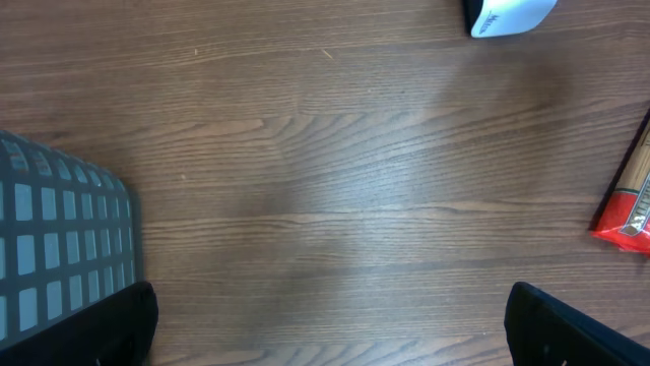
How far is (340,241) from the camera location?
1.344 feet

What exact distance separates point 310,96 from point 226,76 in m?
0.113

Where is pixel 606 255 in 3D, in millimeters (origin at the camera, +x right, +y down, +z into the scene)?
(347, 88, 405)

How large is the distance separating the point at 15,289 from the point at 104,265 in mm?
103

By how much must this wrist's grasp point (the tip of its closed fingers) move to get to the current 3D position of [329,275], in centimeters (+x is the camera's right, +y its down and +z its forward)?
(0.4, 7.8, 31.1)

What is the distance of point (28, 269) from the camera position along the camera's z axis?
22.3 centimetres

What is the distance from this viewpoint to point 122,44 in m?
0.437

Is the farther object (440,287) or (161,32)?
(161,32)

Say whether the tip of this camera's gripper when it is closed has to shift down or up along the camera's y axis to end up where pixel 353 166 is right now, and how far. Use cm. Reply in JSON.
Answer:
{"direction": "up", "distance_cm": 5.7}

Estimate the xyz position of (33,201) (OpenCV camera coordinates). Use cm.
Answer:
(-21.0, 1.2, 23.3)

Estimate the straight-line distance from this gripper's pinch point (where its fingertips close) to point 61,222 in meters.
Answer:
0.268

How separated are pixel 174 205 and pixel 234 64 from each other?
198mm

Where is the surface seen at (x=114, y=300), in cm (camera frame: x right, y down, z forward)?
(-5.1, 2.8, 7.9)

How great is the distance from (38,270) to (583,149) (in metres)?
0.574

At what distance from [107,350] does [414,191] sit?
0.376 meters

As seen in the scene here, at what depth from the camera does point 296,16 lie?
43.7 cm

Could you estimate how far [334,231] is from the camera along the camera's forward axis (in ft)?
1.348

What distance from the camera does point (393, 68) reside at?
1.409 ft

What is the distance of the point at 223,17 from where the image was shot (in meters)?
0.439

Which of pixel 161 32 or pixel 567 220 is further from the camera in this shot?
pixel 161 32

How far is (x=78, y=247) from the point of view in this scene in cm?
27.8

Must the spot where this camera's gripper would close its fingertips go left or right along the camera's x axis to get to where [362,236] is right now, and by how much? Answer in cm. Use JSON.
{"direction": "right", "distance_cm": 4.5}

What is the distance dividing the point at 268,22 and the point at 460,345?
47.6cm

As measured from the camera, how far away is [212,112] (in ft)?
1.399
